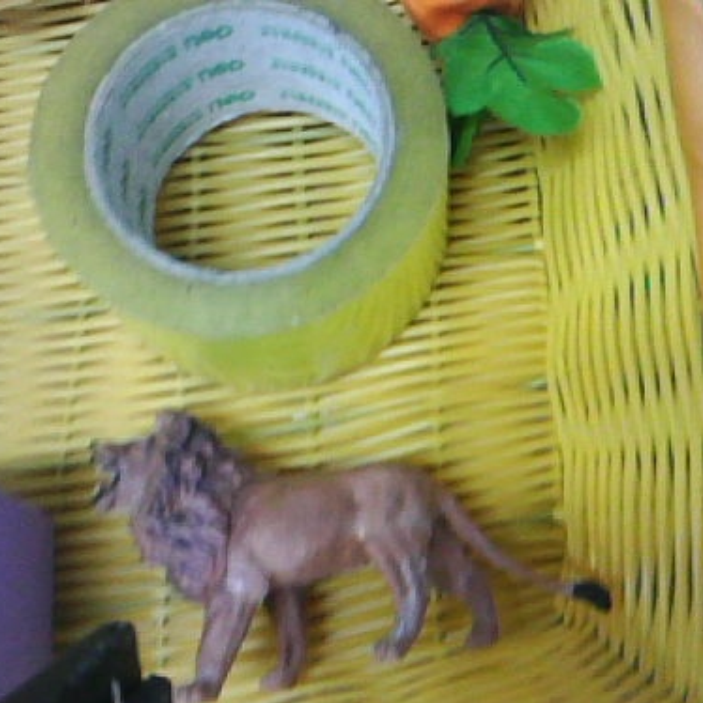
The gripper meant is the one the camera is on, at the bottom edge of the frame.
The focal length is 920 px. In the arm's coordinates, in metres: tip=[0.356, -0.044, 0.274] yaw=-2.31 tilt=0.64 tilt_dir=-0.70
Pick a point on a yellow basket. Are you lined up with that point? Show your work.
Yellow basket: pixel (561, 380)
Where the gripper would land if it went straight down: (472, 689)
Gap right in the picture ~ 0.028 m
Gap up in the picture ~ 0.088 m
Picture right, in the arm's axes = (cos(yaw), sin(yaw)) = (cos(-2.31), sin(-2.31)) = (-0.674, -0.739)
Picture up, in the arm's axes = (-sin(yaw), cos(yaw)) = (0.739, -0.674)
Move = gap right * picture right + gap up * picture up = 0.028 * (-0.674, -0.739) + 0.088 * (0.739, -0.674) = (0.046, -0.080) m
Goal = tip + move = (0.356, -0.044) + (0.046, -0.080) = (0.402, -0.124) m
Distance to move = sqrt(0.046**2 + (-0.080)**2) = 0.092 m
Lined up (within 0.02 m)? 0.092 >= 0.02, so no
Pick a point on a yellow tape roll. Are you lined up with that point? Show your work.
Yellow tape roll: pixel (160, 70)
Where the gripper would land if it went straight down: (472, 689)
Gap right in the picture ~ -0.085 m
Gap up in the picture ~ 0.173 m
Picture right, in the arm's axes = (cos(yaw), sin(yaw)) = (cos(-2.31), sin(-2.31)) = (-0.674, -0.739)
Picture up, in the arm's axes = (-sin(yaw), cos(yaw)) = (0.739, -0.674)
Move = gap right * picture right + gap up * picture up = -0.085 * (-0.674, -0.739) + 0.173 * (0.739, -0.674) = (0.185, -0.054) m
Goal = tip + move = (0.356, -0.044) + (0.185, -0.054) = (0.541, -0.098) m
Distance to move = sqrt(0.185**2 + (-0.054)**2) = 0.193 m
Lined up (within 0.02 m)? 0.193 >= 0.02, so no
